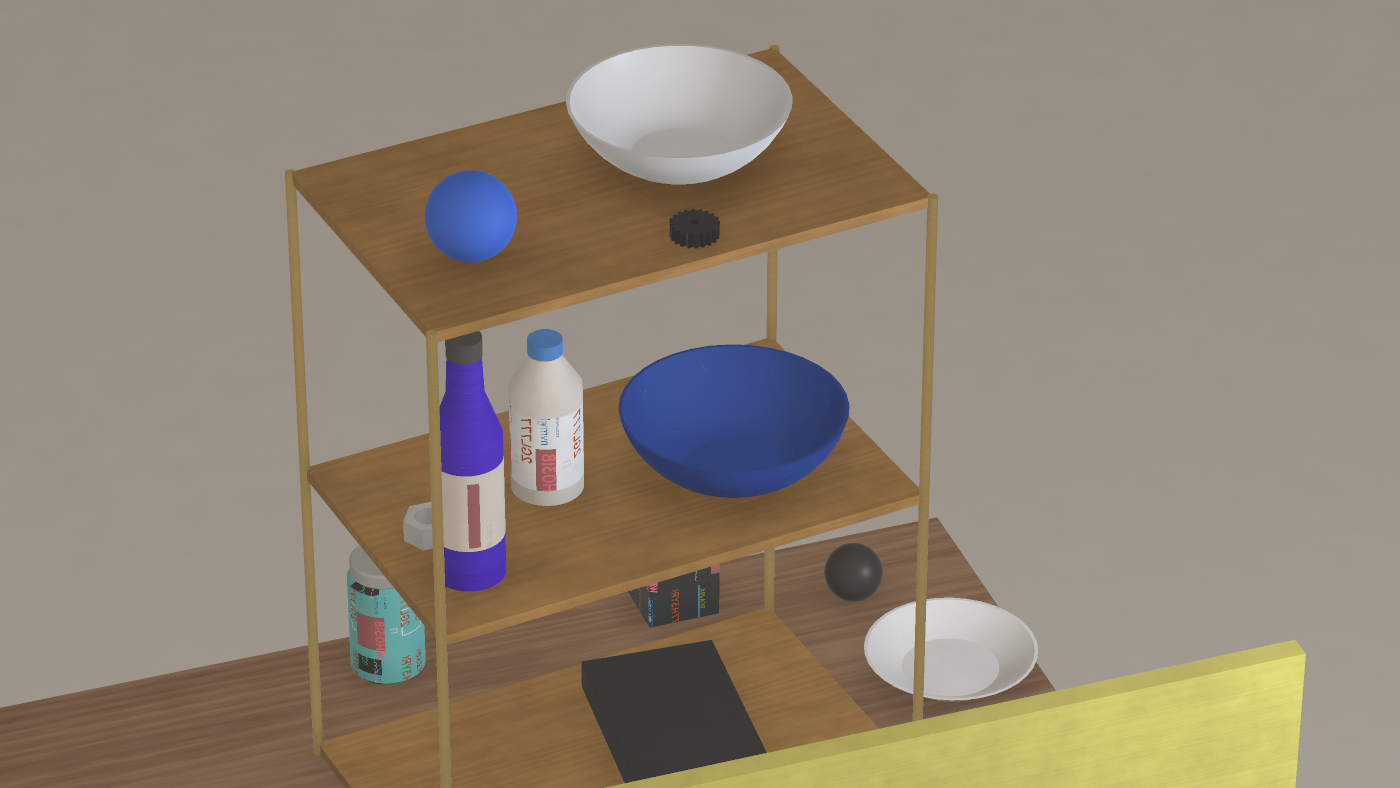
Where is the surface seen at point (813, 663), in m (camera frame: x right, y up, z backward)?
(0.103, -0.244, -4.790)

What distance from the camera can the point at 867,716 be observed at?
4724 millimetres

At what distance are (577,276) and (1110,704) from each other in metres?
0.54

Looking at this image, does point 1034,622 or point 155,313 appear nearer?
point 1034,622

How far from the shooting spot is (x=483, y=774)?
4.65 meters

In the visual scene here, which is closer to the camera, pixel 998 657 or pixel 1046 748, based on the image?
pixel 1046 748

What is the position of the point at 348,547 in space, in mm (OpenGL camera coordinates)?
(-433, -189, -6525)

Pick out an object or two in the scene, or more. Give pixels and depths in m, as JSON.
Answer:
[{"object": "bottle", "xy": [471, 472], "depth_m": 4.311}]

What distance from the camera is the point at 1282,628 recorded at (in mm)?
6384

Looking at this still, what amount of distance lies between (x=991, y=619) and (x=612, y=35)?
287.7cm

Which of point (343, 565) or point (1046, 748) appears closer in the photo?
point (1046, 748)

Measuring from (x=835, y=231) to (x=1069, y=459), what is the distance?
7.936 feet

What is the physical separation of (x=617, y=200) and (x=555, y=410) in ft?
0.68

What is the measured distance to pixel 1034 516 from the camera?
259.11 inches

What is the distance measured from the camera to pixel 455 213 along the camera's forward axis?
4.20 metres

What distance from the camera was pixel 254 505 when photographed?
21.655 feet

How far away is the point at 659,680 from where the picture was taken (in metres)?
4.72

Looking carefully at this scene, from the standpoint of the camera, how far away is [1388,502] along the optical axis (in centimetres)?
660.8
